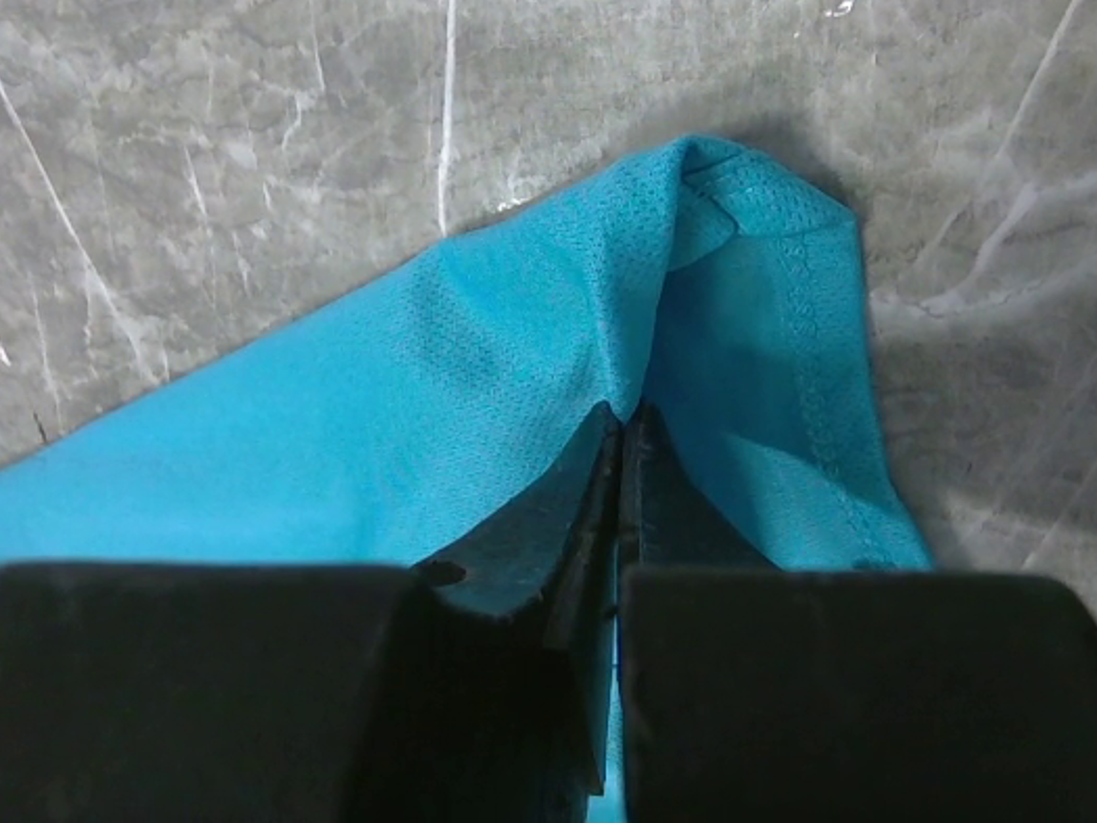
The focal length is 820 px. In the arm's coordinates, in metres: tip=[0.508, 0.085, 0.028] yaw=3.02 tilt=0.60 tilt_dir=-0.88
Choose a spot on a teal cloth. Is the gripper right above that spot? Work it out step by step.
Teal cloth: pixel (688, 278)
Spot straight below the gripper: (655, 389)
Offset right in the image ≈ 0.009 m
Offset up in the image ≈ 0.026 m
Image right, in the arm's axes = (cos(yaw), sin(yaw)) = (cos(3.02), sin(3.02)) = (-0.993, 0.121)
Image up, in the arm's axes = (-sin(yaw), cos(yaw)) = (-0.121, -0.993)
Move = offset right * image right + offset up * image up = 0.009 * (-0.993, 0.121) + 0.026 * (-0.121, -0.993) = (-0.012, -0.025) m
Target = tip + move = (0.508, 0.085) + (-0.012, -0.025) = (0.496, 0.060) m
Length of the move = sqrt((-0.012)^2 + (-0.025)^2) = 0.028 m
Lined up (within 0.02 m)? 0.028 >= 0.02, so no
